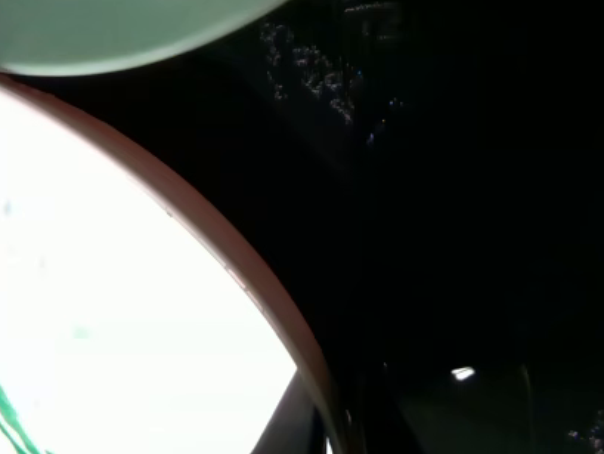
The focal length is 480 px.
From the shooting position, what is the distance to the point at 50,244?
108mm

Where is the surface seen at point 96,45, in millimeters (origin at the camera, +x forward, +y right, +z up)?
(82, -34, 31)

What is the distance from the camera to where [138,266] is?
0.101 m

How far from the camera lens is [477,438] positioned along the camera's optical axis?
0.087m

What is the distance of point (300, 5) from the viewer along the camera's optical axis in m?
0.069

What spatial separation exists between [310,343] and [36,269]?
0.225 ft

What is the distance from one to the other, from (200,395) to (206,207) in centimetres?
4.7

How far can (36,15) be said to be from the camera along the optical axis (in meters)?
0.085

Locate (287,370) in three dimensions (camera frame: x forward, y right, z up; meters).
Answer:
(0.097, -0.003, -0.029)

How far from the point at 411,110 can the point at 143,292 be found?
68 mm

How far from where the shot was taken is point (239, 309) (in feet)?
0.314

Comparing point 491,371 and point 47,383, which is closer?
point 491,371

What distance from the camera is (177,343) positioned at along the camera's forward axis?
10.6 cm

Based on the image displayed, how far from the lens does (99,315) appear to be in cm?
11.1

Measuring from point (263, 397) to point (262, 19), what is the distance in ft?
0.242

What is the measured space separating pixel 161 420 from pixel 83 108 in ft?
0.243

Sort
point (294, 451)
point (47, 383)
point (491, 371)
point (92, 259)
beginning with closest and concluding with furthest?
1. point (294, 451)
2. point (491, 371)
3. point (92, 259)
4. point (47, 383)

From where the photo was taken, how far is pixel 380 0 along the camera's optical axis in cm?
6.5

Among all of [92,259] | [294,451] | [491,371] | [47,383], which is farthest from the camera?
[47,383]

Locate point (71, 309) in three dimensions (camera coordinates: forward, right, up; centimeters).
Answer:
(11.4, -5.3, -1.9)

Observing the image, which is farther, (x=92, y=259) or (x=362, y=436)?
(x=92, y=259)

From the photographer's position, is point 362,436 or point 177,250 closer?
point 362,436

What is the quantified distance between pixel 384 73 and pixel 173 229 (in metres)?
0.051
